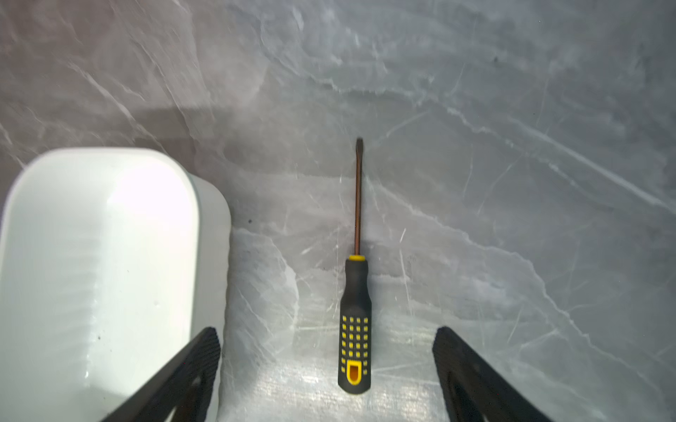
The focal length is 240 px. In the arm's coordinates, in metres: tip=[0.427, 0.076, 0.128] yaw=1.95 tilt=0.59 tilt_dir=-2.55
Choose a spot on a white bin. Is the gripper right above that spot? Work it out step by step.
White bin: at (116, 233)
Going straight down, the gripper lands at: (350, 291)
Offset right in the image ≈ -0.238 m
Offset up in the image ≈ 0.041 m
Image right, in the arm's axes = (cos(yaw), sin(yaw)) = (cos(1.95), sin(1.95)) = (-0.370, 0.929)
Image up, in the arm's axes = (-sin(yaw), cos(yaw)) = (-0.929, -0.370)
Move = offset right × image right + offset up × image up = -0.238 × (-0.370, 0.929) + 0.041 × (-0.929, -0.370) = (0.050, -0.236) m
Goal = tip + move = (0.427, 0.076) + (0.050, -0.236) = (0.477, -0.160) m
Distance to move = √(0.050² + (-0.236)²) = 0.241 m
Lined up (within 0.02 m)? 0.241 ≥ 0.02, so no
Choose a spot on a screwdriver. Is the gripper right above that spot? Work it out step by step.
Screwdriver: at (355, 301)
Going straight down, the gripper lands at: (350, 291)
Offset right in the image ≈ 0.004 m
Offset up in the image ≈ -0.007 m
Image right, in the arm's axes = (cos(yaw), sin(yaw)) = (cos(1.95), sin(1.95)) = (-0.370, 0.929)
Image up, in the arm's axes = (-sin(yaw), cos(yaw)) = (-0.929, -0.370)
Move = offset right × image right + offset up × image up = 0.004 × (-0.370, 0.929) + (-0.007) × (-0.929, -0.370) = (0.005, 0.006) m
Goal = tip + move = (0.427, 0.076) + (0.005, 0.006) = (0.432, 0.082) m
Distance to move = √(0.005² + 0.006²) = 0.008 m
Lined up (within 0.02 m)? 0.008 < 0.02, so yes
